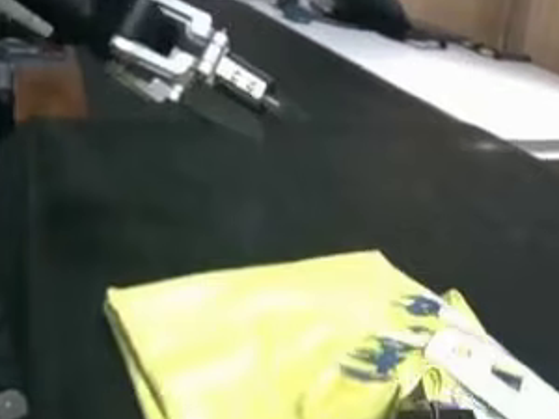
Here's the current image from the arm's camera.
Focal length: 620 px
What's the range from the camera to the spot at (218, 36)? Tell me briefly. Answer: Looks like 0.338 m.
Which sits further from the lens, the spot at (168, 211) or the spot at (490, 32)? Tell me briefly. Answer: I'd go with the spot at (490, 32).
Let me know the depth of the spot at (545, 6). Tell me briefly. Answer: Its depth is about 1.723 m.
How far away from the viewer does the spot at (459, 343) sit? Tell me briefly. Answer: I'd estimate 0.318 m.
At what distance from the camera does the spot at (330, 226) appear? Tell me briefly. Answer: Roughly 0.548 m from the viewpoint.
